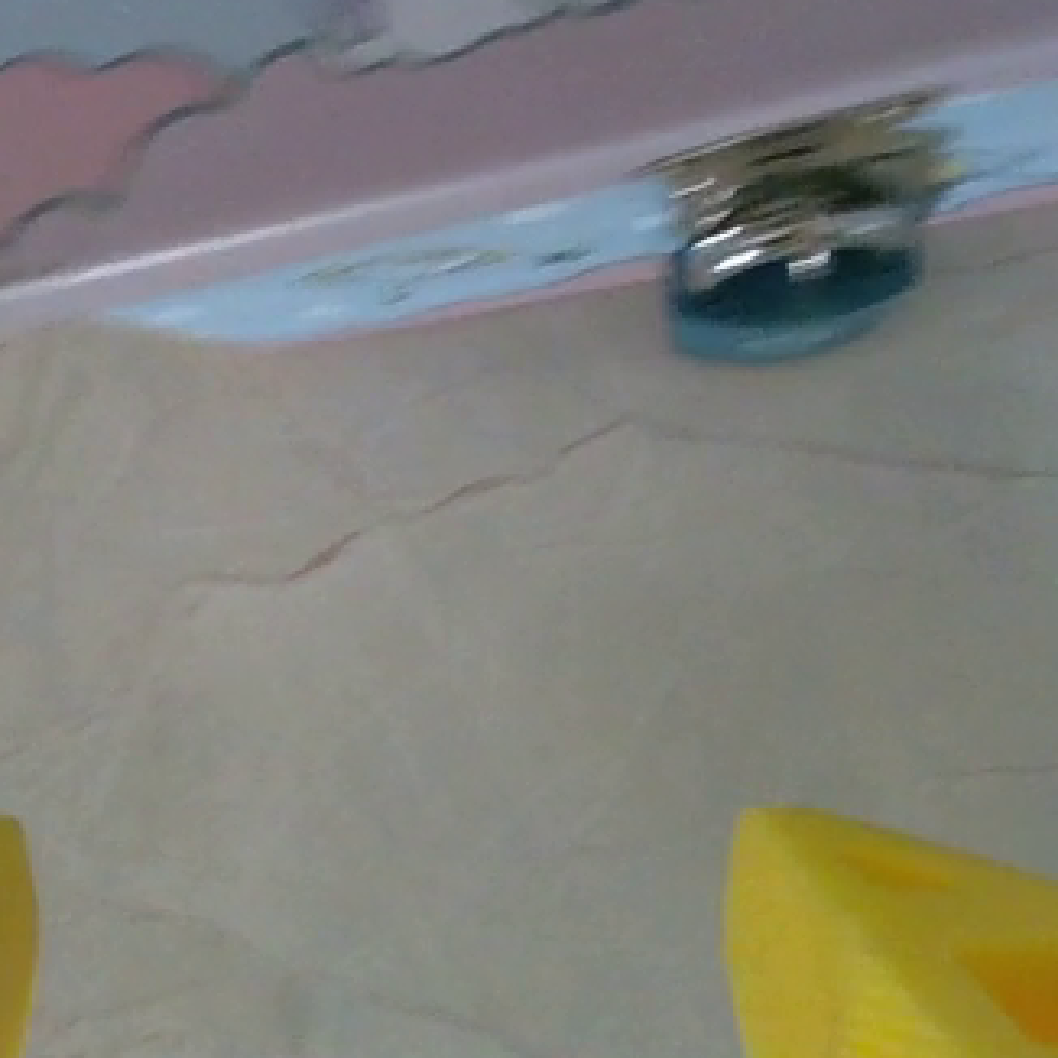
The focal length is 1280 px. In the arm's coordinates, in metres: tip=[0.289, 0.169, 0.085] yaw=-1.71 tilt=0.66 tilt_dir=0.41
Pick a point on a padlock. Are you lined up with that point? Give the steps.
Padlock: at (799, 287)
Going straight down, the gripper lands at: (598, 720)
Gap right in the image ≈ 0.028 m
Gap up in the image ≈ 0.049 m
Image right, in the arm's axes = (cos(yaw), sin(yaw)) = (cos(-1.71), sin(-1.71)) = (-0.139, -0.990)
Image up, in the arm's axes = (-sin(yaw), cos(yaw)) = (0.990, -0.139)
Move = gap right × image right + gap up × image up = 0.028 × (-0.139, -0.990) + 0.049 × (0.990, -0.139) = (0.045, -0.035) m
New position = tip + move = (0.289, 0.169) + (0.045, -0.035) = (0.334, 0.134) m
Distance to move = √(0.045² + (-0.035)²) = 0.057 m
Lined up (within 0.02 m)? 0.057 ≥ 0.02, so no
